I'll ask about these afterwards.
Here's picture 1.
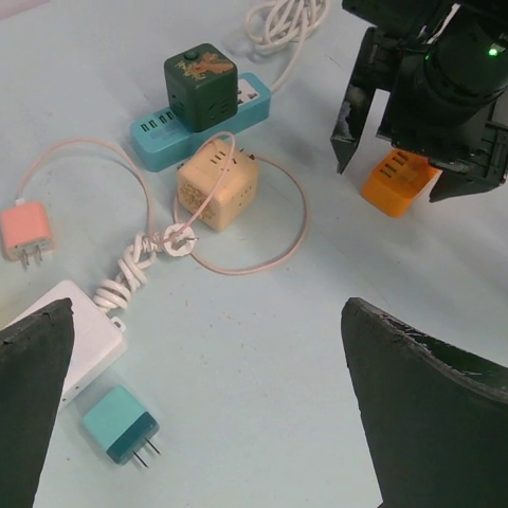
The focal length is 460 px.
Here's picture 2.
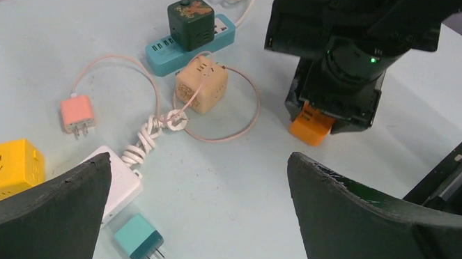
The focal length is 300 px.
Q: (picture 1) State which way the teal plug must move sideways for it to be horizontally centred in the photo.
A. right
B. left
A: A
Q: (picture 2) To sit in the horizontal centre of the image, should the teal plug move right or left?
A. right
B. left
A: A
